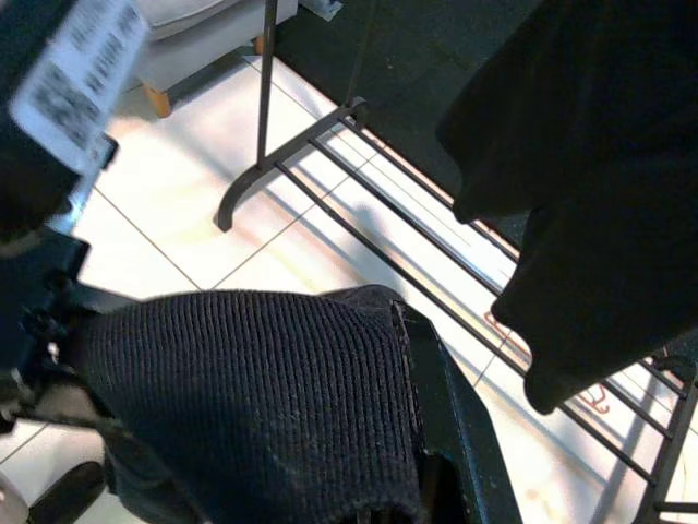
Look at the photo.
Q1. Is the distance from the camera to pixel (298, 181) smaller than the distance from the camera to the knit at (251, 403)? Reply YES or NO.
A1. NO

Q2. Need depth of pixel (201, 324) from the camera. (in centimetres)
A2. about 7.8 centimetres

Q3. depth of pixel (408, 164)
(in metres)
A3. about 1.176 metres

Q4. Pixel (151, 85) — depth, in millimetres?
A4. about 926 millimetres

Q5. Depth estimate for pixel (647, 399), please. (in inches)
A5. about 38.6 inches

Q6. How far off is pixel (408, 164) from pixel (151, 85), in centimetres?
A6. about 64.1 centimetres

